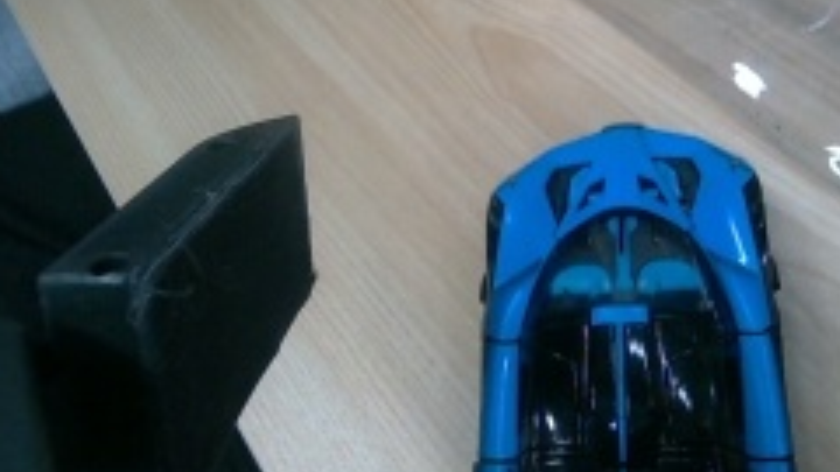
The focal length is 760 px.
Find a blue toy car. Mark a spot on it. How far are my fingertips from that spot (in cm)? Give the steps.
Where the fingertips would meet: at (593, 183), depth ~ 11.2 cm
Blue toy car: at (635, 442), depth ~ 14.1 cm
Forward = object depth - fingertip depth = 14.1 - 11.2 = 2.9 cm
Right of the fingertips ~ 1.0 cm
Down from the fingertips ~ 5.0 cm
Distance = sqrt(forward**2 + right**2 + down**2) = sqrt(2.9**2 + 1.0**2 + 5.0**2) = 5.9 cm
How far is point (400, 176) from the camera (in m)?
0.230
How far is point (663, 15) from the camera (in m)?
0.247
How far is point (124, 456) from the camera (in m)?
0.065
